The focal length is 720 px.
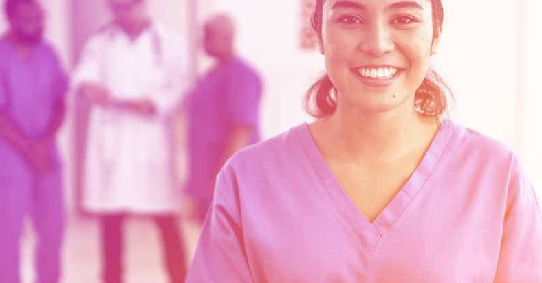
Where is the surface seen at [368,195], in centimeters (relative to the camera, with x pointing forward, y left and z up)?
(103, -14, -8)

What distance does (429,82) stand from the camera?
1.09m

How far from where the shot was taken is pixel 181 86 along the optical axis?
9.95 feet

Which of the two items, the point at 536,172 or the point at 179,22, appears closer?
the point at 536,172

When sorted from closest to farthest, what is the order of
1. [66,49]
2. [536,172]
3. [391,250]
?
[391,250] < [536,172] < [66,49]

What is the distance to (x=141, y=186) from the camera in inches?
119

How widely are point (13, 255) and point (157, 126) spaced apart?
0.77 metres

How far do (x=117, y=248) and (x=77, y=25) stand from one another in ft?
7.19

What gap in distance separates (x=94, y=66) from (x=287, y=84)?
95 cm

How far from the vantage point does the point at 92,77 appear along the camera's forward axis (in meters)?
3.06

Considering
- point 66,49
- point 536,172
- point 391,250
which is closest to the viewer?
point 391,250

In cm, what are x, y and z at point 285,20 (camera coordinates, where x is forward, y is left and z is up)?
(348, -7, 59)

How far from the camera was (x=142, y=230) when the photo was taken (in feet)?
15.1

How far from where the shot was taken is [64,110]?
3080 mm

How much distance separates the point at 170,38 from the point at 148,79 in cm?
20

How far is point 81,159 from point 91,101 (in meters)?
1.99

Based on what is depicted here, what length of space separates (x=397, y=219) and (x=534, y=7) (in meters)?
2.24

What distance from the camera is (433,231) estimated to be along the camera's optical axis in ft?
3.23

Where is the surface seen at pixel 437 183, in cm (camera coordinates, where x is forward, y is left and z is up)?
(102, -24, -6)

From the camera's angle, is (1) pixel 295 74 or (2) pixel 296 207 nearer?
(2) pixel 296 207

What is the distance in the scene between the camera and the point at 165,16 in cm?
475

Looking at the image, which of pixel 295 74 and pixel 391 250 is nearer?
pixel 391 250

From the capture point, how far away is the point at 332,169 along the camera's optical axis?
1.04 metres
